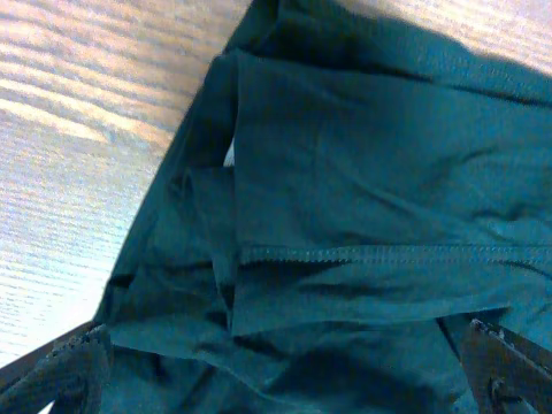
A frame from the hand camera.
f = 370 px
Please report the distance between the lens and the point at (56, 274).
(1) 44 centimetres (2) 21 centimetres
2
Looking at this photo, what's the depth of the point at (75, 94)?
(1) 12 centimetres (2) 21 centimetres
2
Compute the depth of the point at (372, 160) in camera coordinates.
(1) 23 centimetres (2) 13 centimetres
1
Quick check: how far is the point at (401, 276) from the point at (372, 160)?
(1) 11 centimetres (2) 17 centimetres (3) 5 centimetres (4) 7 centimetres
4
